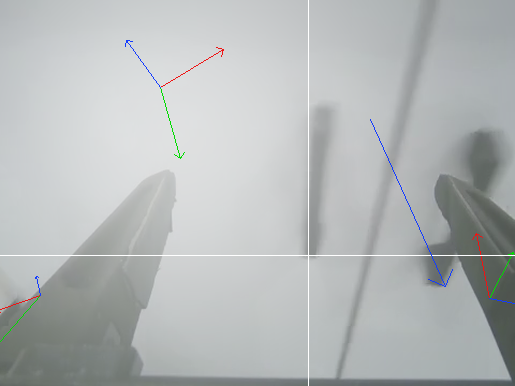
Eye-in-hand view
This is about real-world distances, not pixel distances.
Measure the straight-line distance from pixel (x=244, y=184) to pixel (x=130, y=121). I'd say 8 centimetres.
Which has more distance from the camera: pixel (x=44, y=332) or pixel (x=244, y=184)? My answer is pixel (x=244, y=184).
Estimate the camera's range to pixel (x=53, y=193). Looks like 30 centimetres.
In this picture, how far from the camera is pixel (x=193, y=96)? Approximately 20 centimetres.
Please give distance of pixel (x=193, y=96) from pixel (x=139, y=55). Roughly 3 centimetres in a straight line.
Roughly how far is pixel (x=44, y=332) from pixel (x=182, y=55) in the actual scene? roughly 16 centimetres
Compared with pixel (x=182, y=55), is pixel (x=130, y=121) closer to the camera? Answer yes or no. no
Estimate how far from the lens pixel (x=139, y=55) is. I'd estimate 19 centimetres.
